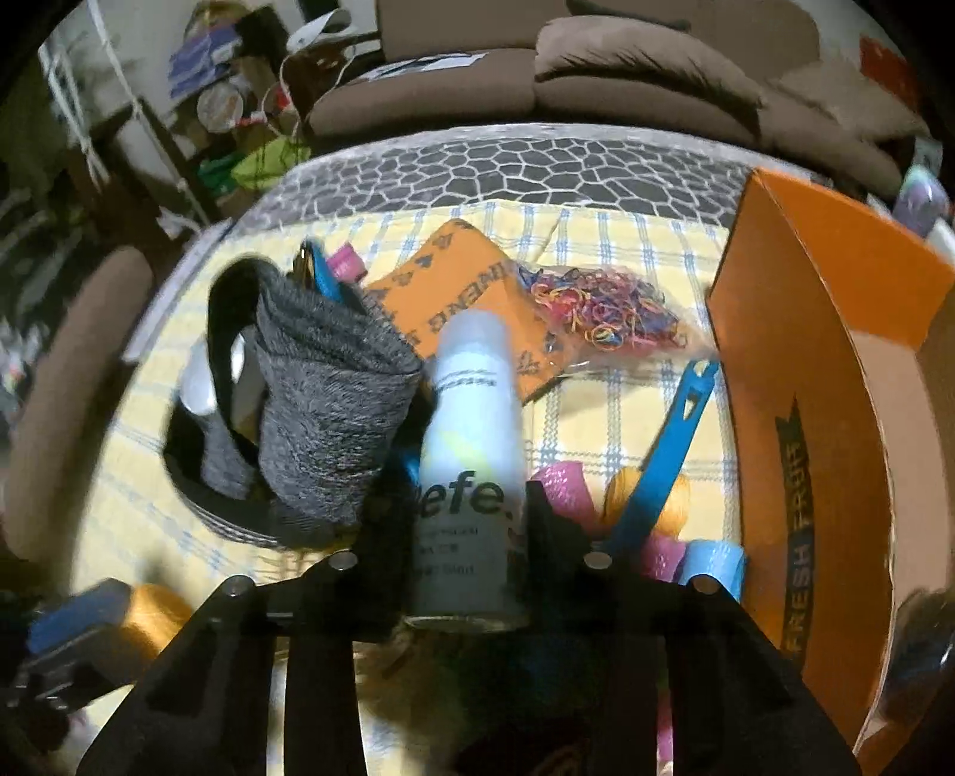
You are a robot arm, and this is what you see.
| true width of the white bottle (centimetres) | 3.2 |
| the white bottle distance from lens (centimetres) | 9.8 |
